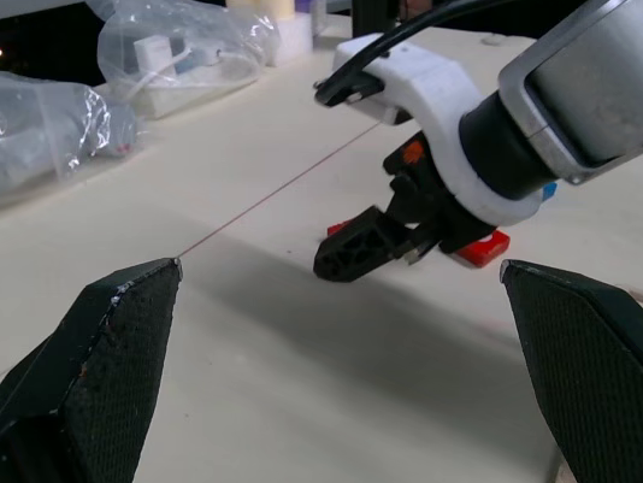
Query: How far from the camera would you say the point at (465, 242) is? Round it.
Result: 9 in.
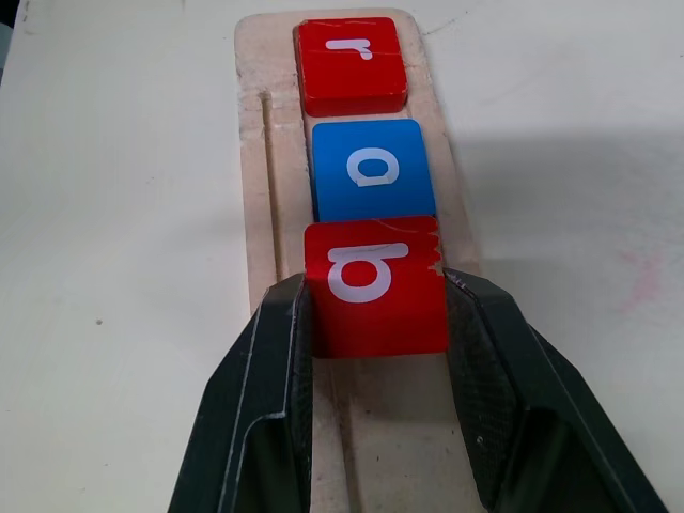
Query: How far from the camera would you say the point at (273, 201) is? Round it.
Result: 5 in.
